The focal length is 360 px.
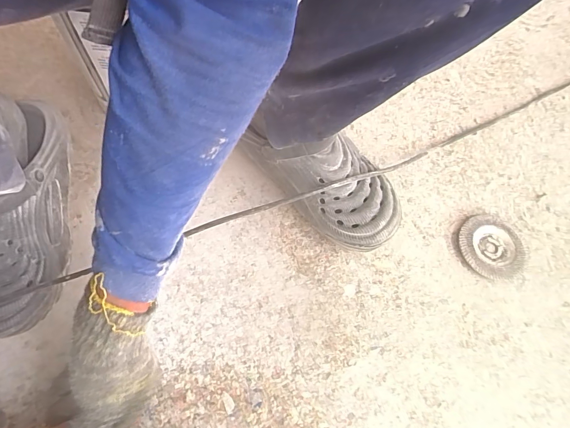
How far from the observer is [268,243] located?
499 mm

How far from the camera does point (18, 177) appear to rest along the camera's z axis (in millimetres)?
369

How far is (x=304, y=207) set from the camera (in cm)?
49.4

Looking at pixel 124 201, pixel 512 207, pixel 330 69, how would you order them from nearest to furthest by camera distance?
pixel 124 201
pixel 330 69
pixel 512 207

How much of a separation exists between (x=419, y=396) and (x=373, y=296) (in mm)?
123

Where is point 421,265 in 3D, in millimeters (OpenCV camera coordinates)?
(186, 70, 489)

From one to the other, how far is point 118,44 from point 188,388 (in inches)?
14.08

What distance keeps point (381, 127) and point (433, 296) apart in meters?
0.289

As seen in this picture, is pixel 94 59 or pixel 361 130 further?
pixel 361 130

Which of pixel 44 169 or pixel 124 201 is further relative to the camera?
pixel 44 169

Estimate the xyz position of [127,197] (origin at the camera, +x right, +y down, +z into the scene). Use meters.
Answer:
(-0.112, -0.012, 0.256)

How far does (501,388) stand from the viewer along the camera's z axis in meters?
0.423

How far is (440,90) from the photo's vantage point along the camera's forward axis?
642 millimetres

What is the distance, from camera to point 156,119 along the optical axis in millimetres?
234

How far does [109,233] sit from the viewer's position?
26.9cm

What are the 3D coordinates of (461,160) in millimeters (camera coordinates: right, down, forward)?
(287, -87, 583)

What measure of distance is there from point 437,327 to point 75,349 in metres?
0.396

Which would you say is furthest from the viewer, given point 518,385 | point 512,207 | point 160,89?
point 512,207

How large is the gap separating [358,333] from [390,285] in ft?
0.255

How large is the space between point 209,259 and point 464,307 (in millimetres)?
339

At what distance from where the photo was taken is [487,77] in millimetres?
681

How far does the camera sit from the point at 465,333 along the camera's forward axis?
450 mm

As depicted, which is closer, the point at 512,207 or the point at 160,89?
the point at 160,89
